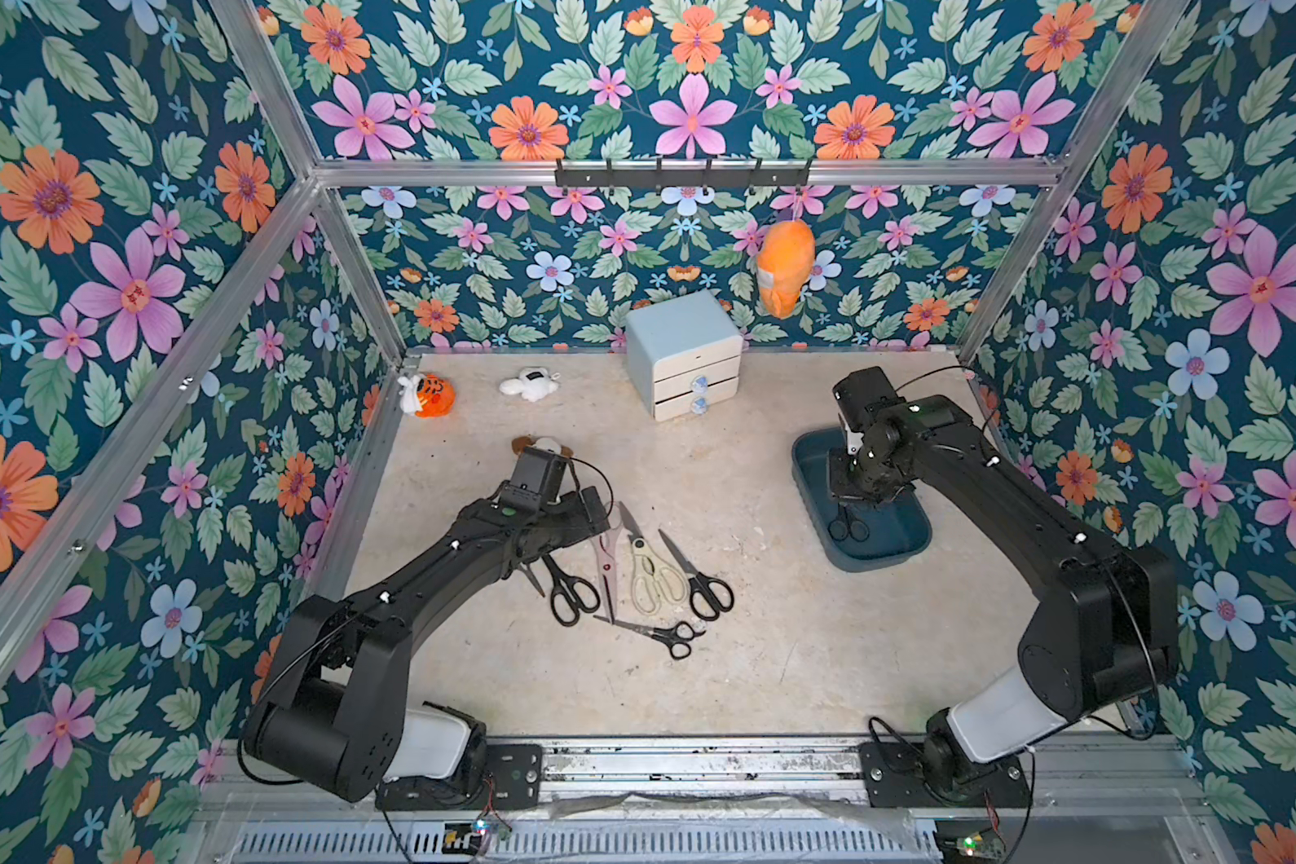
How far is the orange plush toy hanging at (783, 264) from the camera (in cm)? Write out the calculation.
True size: about 15.0 cm
Endpoints: (763, 304), (803, 223)
Apparent size = sqrt((803 - 763)^2 + (304 - 223)^2) = 90 px
Focal length: about 600 px
Distance = focal length * true size / apparent size = 600 * 15.0 / 90 = 100.0 cm
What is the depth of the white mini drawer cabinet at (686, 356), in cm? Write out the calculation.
True size: about 21.9 cm
Endpoints: (676, 298), (697, 415)
Apparent size = sqrt((697 - 676)^2 + (415 - 298)^2) = 119 px
Distance = focal length * true size / apparent size = 600 * 21.9 / 119 = 110.4 cm
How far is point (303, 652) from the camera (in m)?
0.441
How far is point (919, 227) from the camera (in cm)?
105.7
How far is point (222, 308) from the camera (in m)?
0.741
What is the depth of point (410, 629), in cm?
46.9
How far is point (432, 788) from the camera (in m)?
0.693
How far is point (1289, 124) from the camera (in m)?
0.641
